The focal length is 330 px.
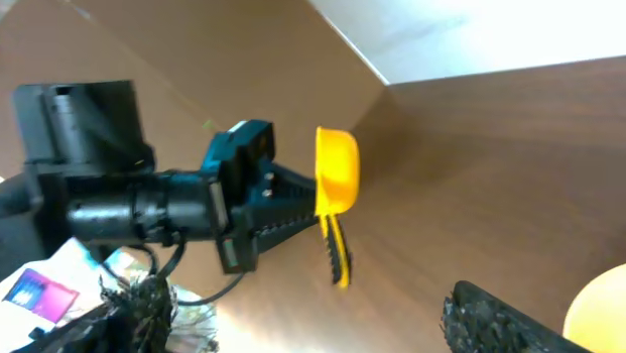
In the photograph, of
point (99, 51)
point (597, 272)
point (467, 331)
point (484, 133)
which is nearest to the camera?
point (467, 331)

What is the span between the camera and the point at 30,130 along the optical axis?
215mm

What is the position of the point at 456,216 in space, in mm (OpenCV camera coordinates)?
(207, 58, 472)

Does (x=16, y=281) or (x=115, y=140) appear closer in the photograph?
(x=115, y=140)

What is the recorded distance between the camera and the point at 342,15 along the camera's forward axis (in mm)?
847

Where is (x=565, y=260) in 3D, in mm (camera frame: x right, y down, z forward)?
(256, 85, 330)

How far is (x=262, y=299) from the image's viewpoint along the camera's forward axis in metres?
0.729

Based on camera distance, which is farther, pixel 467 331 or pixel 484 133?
pixel 484 133

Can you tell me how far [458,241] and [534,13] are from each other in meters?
0.348

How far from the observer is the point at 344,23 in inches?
34.52

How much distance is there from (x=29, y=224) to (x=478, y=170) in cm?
52.3

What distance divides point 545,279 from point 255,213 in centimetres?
30.6

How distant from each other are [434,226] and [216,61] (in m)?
0.666

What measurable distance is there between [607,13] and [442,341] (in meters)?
0.449

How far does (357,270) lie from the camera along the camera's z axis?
0.556 meters

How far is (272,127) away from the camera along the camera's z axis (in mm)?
320

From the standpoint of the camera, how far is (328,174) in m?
0.217

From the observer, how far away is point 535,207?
0.389 metres

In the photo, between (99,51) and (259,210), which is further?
(99,51)

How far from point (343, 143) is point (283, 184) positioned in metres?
0.069

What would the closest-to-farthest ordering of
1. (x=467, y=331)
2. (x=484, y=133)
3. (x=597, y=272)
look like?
(x=467, y=331) < (x=597, y=272) < (x=484, y=133)

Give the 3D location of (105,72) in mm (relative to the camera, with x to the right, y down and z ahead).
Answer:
(-492, -247, 767)

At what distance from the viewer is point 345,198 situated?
0.222 m
